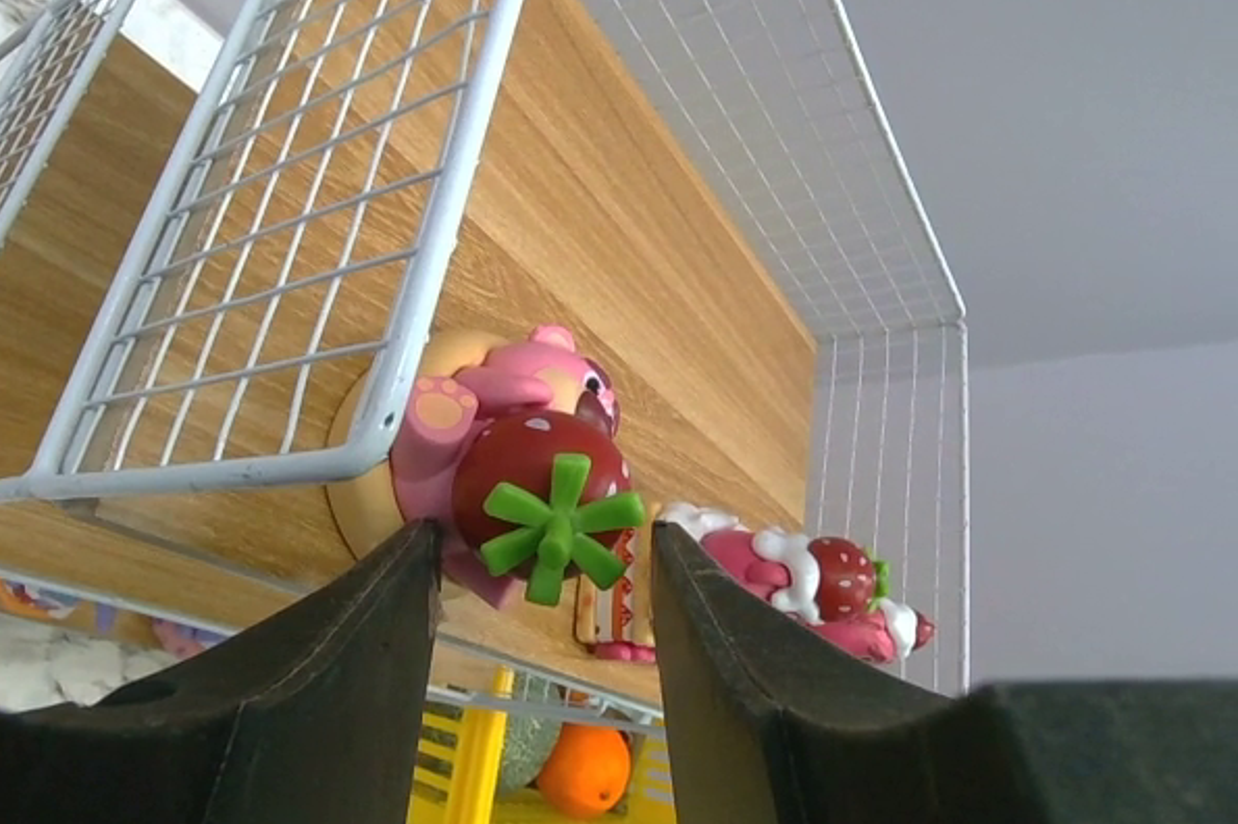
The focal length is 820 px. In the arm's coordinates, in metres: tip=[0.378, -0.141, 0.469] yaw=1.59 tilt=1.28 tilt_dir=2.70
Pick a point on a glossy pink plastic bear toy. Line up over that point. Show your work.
Glossy pink plastic bear toy: at (510, 417)
Going straight down, the gripper lands at: (42, 550)
Offset right in the picture: about -0.012 m (measured in the arm's xy plane; from this camera angle, the point appears right of the landing spot)
Offset up in the picture: about 0.020 m
Picture right, in the arm's axes = (cos(yaw), sin(yaw)) = (cos(1.59), sin(1.59)) = (-0.019, 1.000)
Picture up, in the arm's axes = (-sin(yaw), cos(yaw)) = (-1.000, -0.019)
Move = offset right * picture right + offset up * picture up = -0.012 * (-0.019, 1.000) + 0.020 * (-1.000, -0.019) = (-0.020, -0.012) m
New position = tip + move = (0.378, -0.141) + (-0.020, -0.012) = (0.358, -0.153) m
Distance to move = sqrt((-0.020)^2 + (-0.012)^2) = 0.023 m
Lined up already (within 0.02 m)? 0.023 >= 0.02, so no
